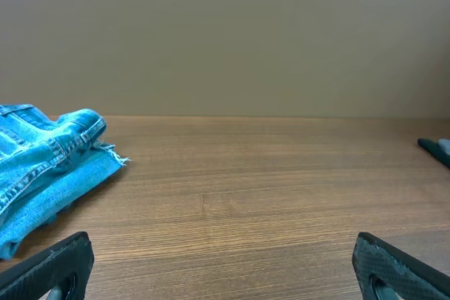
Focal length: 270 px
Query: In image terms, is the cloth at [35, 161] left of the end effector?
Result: yes
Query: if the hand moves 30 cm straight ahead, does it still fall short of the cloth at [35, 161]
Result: no
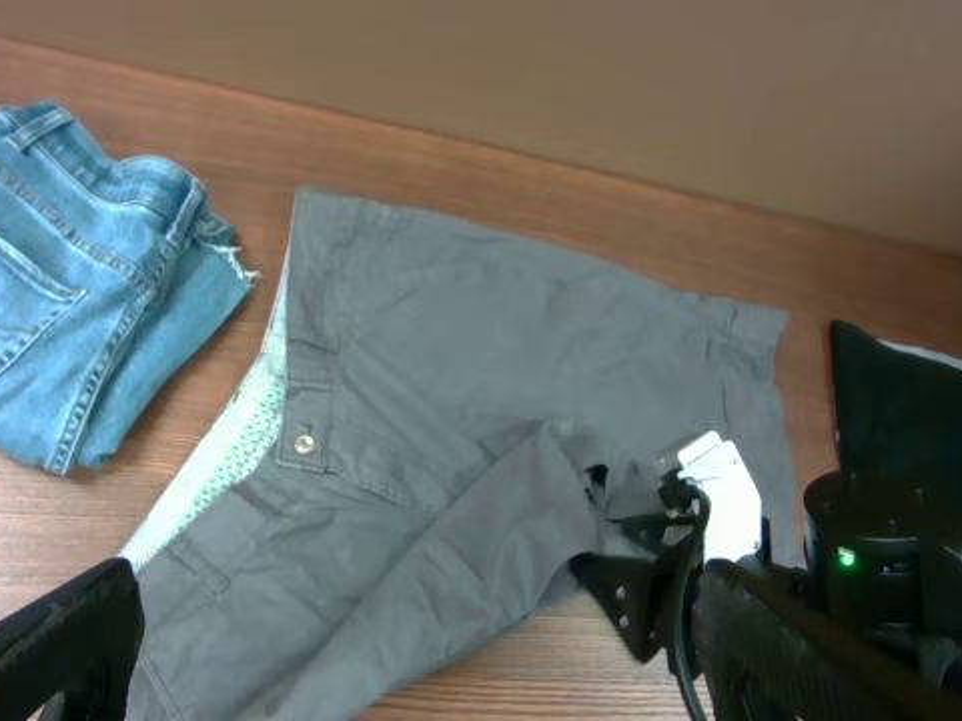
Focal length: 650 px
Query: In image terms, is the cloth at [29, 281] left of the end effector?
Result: yes
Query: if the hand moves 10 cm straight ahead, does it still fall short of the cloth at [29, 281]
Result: yes
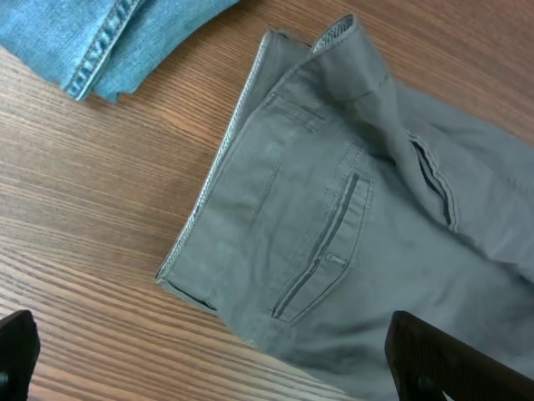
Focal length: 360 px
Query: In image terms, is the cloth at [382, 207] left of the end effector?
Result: no
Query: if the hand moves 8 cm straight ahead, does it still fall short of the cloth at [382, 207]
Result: yes
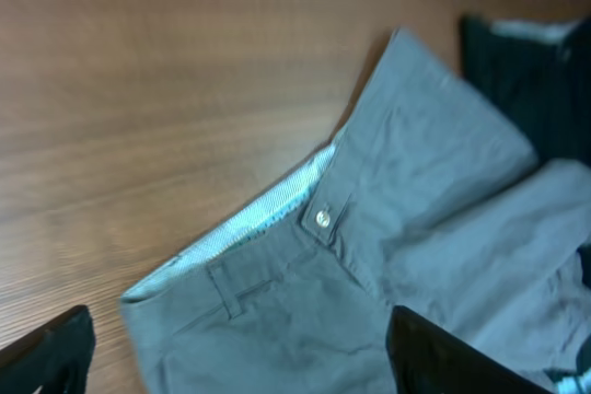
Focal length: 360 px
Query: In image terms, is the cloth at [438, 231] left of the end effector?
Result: no
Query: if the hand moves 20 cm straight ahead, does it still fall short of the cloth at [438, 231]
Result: yes
